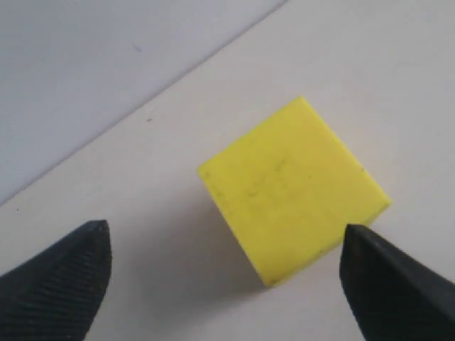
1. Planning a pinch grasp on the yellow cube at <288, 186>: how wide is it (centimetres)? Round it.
6 centimetres
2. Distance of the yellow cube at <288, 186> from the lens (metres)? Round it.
0.15 metres
